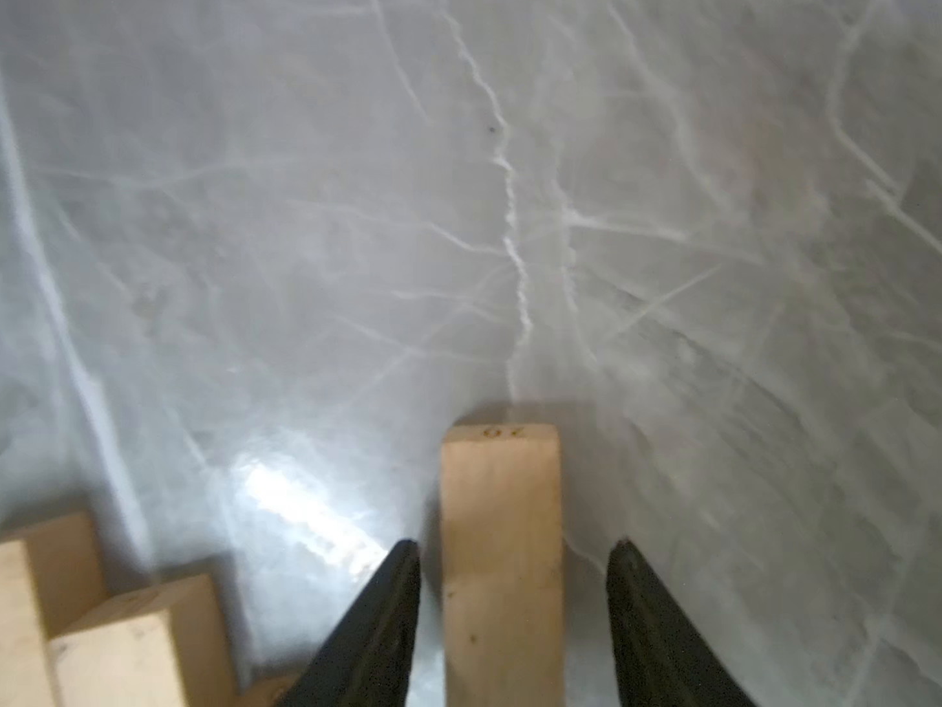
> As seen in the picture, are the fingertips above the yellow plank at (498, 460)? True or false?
false
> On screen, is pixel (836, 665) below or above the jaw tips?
below
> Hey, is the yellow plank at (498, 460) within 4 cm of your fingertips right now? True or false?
true
